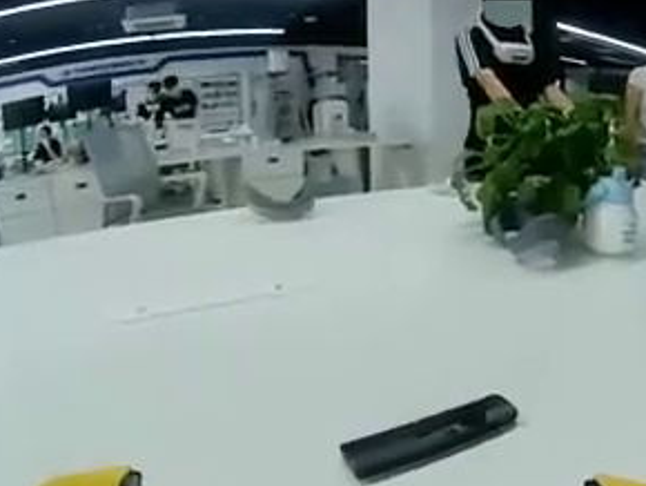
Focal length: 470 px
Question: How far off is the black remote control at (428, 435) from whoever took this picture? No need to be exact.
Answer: 344 millimeters

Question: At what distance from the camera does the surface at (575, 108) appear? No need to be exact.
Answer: 758 millimeters

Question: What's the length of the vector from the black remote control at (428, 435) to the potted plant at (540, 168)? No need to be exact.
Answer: 595 millimeters

